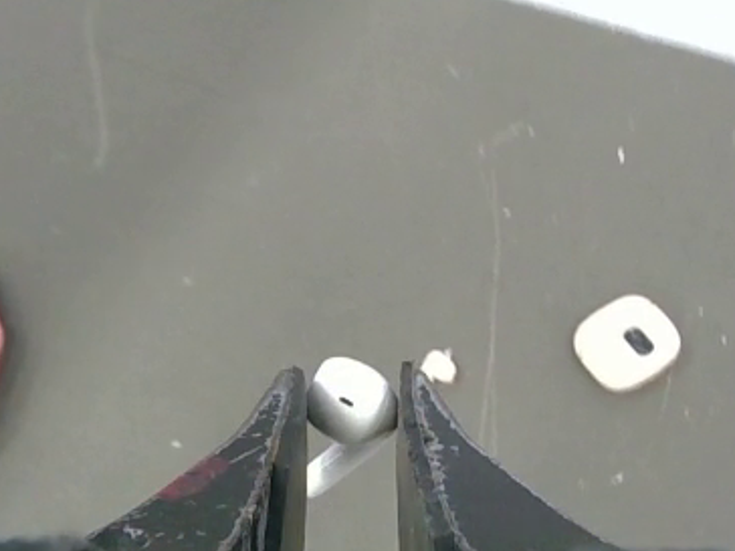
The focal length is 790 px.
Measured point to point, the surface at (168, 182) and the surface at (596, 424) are 32 cm apart.
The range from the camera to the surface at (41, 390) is 46 cm.
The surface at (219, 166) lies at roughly 55 cm from the camera.
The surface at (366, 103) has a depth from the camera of 57 cm.
